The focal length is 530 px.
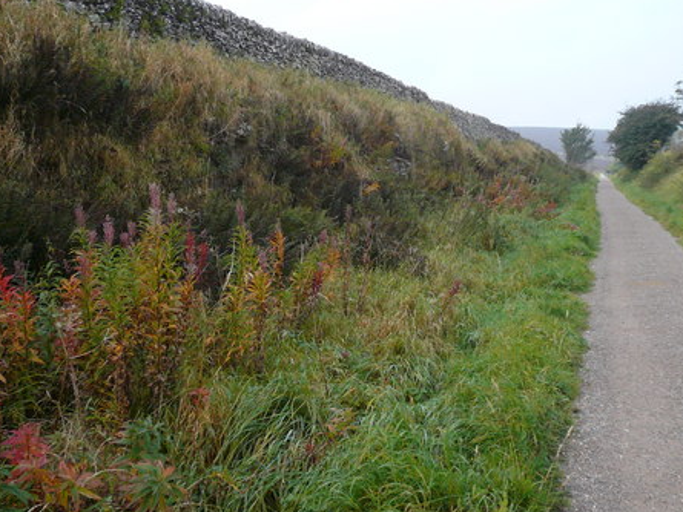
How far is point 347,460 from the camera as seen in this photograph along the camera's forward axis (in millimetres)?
2858

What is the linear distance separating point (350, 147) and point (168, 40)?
12.8 ft

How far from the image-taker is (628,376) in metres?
4.42

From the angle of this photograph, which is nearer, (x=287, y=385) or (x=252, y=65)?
(x=287, y=385)

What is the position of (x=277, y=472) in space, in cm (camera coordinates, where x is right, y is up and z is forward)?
(-33, -110, 274)

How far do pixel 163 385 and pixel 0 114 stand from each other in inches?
161

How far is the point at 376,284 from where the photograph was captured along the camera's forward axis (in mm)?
5757

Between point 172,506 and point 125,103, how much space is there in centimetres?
548

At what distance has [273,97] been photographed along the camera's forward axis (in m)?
9.20

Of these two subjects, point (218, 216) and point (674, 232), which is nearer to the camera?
point (218, 216)

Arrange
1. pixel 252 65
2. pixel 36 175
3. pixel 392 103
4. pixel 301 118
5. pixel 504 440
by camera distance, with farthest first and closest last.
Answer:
1. pixel 392 103
2. pixel 252 65
3. pixel 301 118
4. pixel 36 175
5. pixel 504 440

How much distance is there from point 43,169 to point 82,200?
89 cm

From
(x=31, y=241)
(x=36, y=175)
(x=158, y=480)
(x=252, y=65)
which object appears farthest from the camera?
(x=252, y=65)

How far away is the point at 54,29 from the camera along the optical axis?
248 inches

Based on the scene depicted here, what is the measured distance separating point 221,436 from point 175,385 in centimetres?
38

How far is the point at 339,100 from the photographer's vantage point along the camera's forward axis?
11839 mm

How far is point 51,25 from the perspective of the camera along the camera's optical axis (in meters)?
6.48

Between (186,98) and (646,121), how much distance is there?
3685 centimetres

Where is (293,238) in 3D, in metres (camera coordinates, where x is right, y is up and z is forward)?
(-0.54, 0.20, 5.94)

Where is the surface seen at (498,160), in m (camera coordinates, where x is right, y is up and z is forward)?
(5.91, 3.65, 20.21)

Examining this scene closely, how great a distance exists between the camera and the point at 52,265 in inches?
142

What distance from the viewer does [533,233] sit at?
1056 centimetres

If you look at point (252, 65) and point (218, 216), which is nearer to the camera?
point (218, 216)
